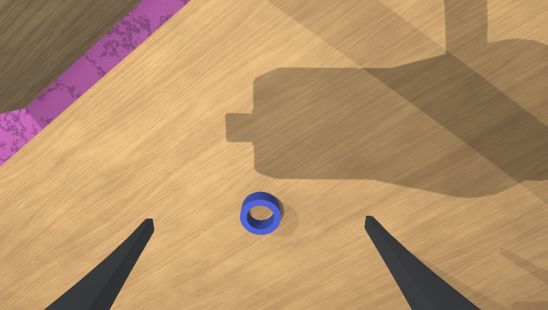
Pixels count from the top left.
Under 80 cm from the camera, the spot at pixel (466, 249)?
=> yep
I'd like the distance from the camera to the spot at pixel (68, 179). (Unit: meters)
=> About 0.317 m from the camera.
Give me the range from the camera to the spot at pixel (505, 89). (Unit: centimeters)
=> 28.7 cm or so.
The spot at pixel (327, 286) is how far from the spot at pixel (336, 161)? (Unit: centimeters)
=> Around 18.5 cm, point to point.
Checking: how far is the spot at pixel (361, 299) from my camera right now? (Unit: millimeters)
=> About 386 mm.
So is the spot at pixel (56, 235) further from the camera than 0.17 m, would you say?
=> yep
